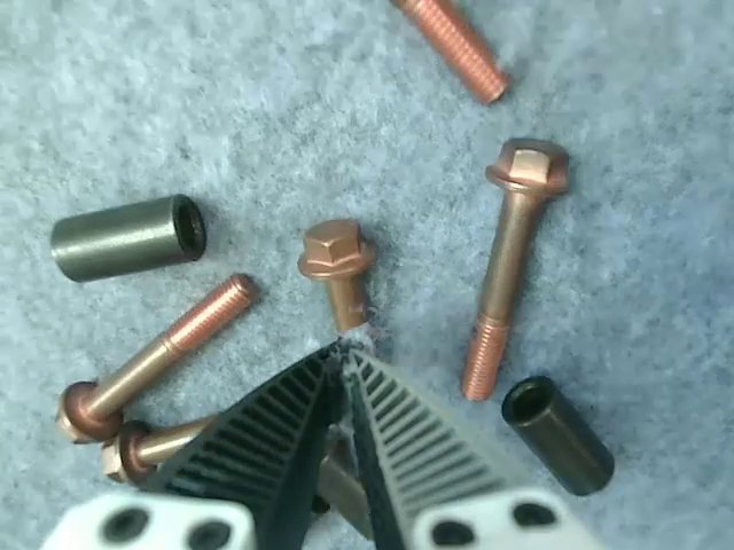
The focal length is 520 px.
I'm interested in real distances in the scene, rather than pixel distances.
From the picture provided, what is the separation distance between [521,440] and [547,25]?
118 millimetres

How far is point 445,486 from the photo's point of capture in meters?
0.08

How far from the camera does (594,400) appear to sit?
0.512 ft

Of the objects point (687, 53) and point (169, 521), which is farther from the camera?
point (687, 53)

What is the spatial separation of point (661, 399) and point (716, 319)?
0.094 ft

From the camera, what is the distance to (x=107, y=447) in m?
0.16

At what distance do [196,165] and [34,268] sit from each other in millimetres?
61

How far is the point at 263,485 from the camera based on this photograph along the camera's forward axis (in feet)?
0.26

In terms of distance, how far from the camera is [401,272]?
144mm

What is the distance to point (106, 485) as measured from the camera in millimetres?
183

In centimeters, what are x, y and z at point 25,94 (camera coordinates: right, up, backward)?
(-8.7, 4.6, -13.2)

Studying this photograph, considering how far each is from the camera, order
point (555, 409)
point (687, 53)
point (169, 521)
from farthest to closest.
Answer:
point (555, 409), point (687, 53), point (169, 521)

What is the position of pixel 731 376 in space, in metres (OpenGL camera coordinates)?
(0.105, -0.029, -0.150)

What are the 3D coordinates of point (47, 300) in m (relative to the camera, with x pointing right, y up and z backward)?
(-0.096, -0.008, -0.155)

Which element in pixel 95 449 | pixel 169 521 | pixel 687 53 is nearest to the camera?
pixel 169 521

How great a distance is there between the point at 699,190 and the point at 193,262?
135 mm

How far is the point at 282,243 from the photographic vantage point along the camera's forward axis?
0.14 m

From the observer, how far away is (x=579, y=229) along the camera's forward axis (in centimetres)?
13.6

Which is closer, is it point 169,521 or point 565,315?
point 169,521

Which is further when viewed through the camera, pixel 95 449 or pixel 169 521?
pixel 95 449

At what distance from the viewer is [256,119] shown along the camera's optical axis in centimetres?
13.1

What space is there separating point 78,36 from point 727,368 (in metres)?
0.20

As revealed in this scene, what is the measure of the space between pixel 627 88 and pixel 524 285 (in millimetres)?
54
